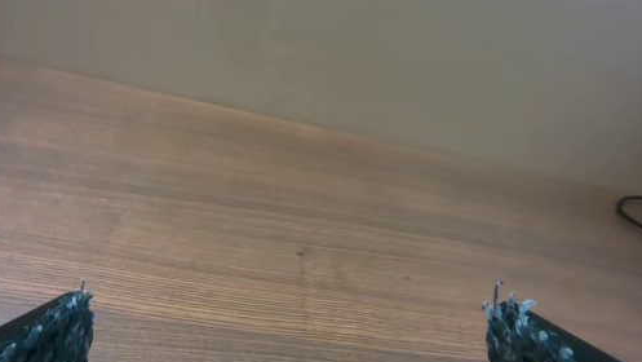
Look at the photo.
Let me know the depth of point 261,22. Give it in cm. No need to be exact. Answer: 55
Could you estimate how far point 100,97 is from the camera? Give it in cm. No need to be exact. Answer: 52
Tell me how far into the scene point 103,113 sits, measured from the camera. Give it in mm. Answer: 489
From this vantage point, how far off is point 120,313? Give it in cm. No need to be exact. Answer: 28
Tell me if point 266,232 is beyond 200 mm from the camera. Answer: yes
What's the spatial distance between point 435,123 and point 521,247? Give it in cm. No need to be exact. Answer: 23
